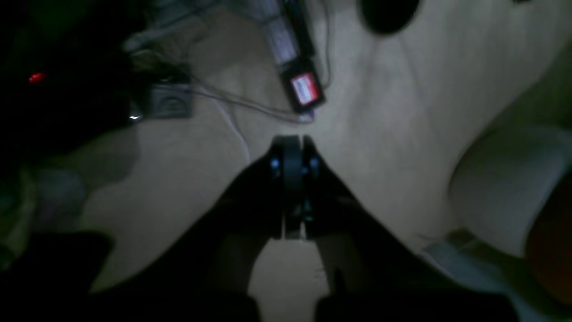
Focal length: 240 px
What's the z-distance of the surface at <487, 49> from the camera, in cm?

55.7

